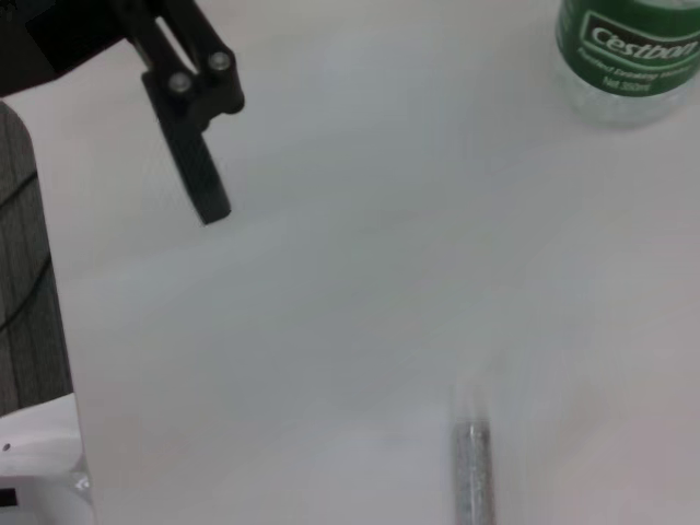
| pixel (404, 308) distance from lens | 27cm |
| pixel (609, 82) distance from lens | 25cm |
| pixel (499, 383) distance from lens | 26cm |
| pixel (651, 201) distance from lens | 27cm |
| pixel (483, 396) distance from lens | 26cm |
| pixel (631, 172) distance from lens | 28cm |
